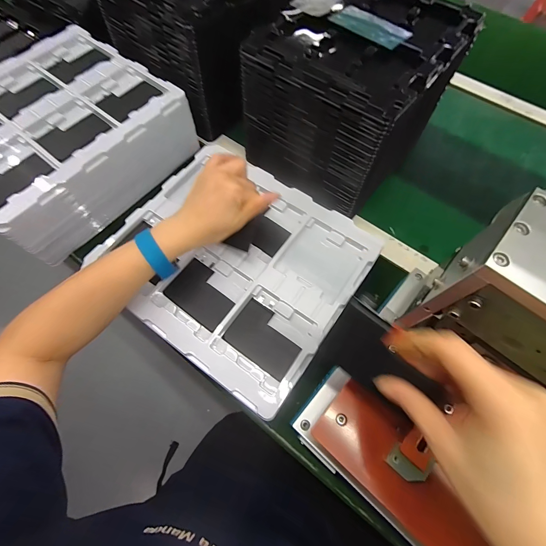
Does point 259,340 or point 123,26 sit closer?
point 259,340

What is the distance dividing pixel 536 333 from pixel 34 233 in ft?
1.766

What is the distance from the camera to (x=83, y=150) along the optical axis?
1.323 ft

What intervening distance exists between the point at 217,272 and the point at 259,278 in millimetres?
58

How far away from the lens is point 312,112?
1.216ft

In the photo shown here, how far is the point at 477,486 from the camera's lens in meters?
0.154

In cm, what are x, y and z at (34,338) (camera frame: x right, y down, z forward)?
(-24.1, 6.6, 29.1)

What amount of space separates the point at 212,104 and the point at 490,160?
1.683 feet

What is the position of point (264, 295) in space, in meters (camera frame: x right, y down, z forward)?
(-0.013, 0.029, 0.390)

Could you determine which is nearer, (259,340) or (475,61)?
(259,340)

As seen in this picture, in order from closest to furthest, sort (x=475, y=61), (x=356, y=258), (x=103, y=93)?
(x=356, y=258) < (x=103, y=93) < (x=475, y=61)

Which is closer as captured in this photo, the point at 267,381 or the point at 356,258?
the point at 267,381

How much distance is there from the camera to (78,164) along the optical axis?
0.395 metres

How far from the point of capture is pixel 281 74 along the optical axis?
14.39 inches

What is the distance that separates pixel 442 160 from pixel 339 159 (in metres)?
0.276

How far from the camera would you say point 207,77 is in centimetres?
45.4

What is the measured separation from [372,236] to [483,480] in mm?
311

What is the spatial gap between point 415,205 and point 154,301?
435 millimetres

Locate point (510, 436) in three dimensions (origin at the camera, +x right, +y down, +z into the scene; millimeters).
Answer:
(117, 81, 149)

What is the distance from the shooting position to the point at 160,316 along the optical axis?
36.7 cm

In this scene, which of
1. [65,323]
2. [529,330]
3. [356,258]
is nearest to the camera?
[529,330]

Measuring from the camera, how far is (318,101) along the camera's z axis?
357 mm

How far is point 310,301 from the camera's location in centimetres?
37.6
